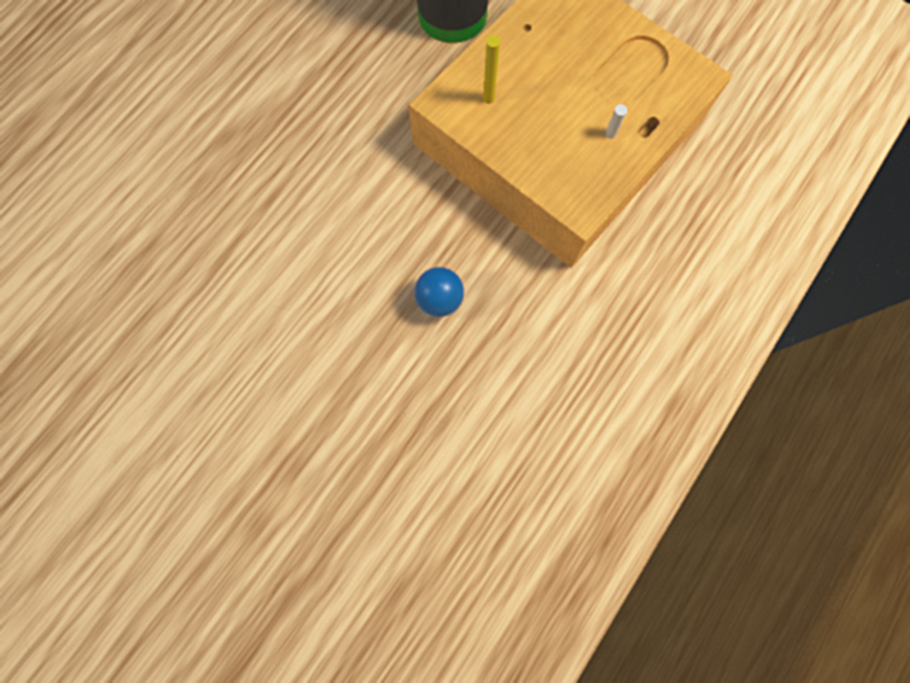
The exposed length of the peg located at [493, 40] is 6 cm.
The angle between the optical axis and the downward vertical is 14 deg.
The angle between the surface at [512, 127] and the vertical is 90 deg.
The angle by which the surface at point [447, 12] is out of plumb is 0 deg.
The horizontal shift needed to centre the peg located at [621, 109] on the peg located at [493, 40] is 10 cm.
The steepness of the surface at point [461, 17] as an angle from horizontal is 90 deg.
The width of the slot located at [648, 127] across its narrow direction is 1 cm.
